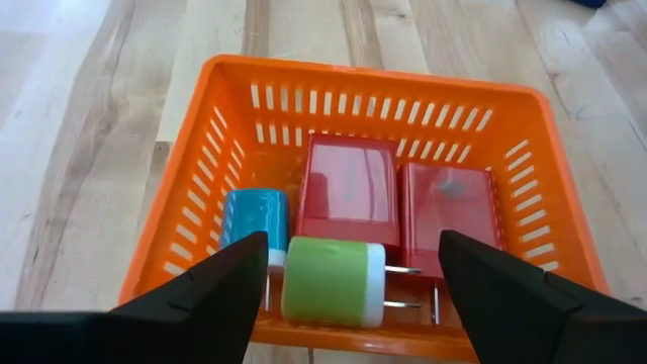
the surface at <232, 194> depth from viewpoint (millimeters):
142
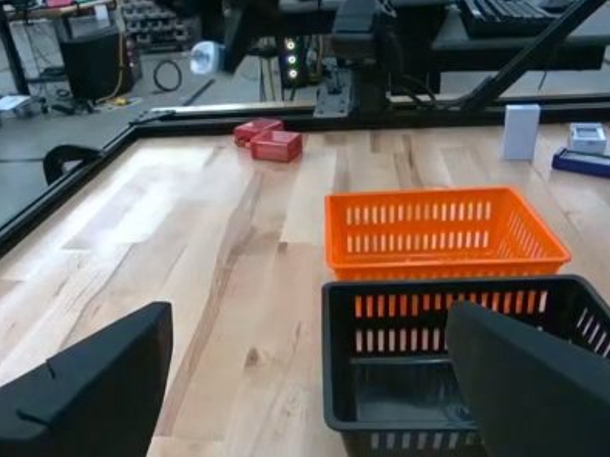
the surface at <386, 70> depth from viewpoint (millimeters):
719
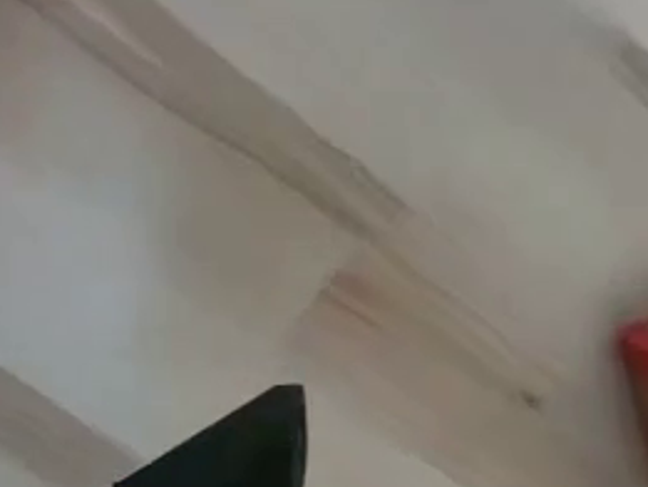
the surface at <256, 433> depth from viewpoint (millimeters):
90
